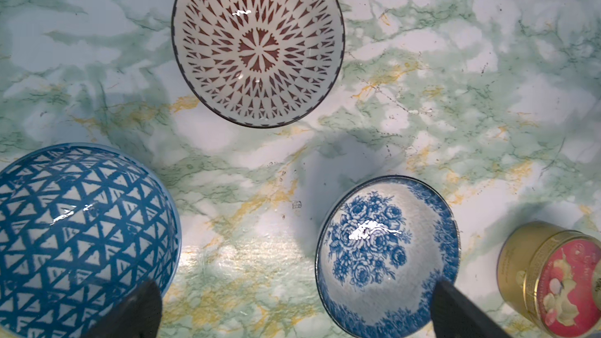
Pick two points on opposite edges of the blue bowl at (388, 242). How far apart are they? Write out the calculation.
Actual span: about 12.1 cm
Opposite edges: (342, 328), (429, 186)
Apparent span = sqrt((429 - 342)^2 + (328 - 186)^2) = 167 px
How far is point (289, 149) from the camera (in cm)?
25.1
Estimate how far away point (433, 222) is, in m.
0.234
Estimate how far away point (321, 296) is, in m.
0.201
